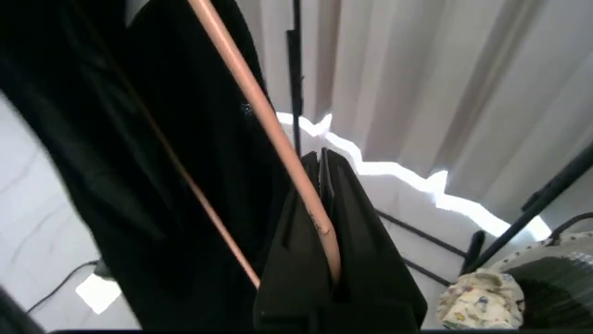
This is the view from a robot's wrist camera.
Operator: Estimate the camera's range to pixel (69, 315).
Robot: 1088 mm.
Operator: checking depth order, pixel (450, 210) or pixel (372, 18) nearer the camera?
Robot: Pixel (372, 18).
Operator: Going by depth from the camera, is pixel (430, 49) the nearer one relative to pixel (472, 307)?
Robot: No.
Operator: Depth to pixel (424, 133), please.
Robot: 1254 mm.
Operator: Estimate the distance from the camera to pixel (499, 134).
Robot: 1050 mm.
Operator: How far is pixel (424, 133) from pixel (450, 210)?
Robot: 347 mm.
Operator: Could you work out the distance between pixel (499, 134) and pixel (430, 49)?
Robot: 394 mm.
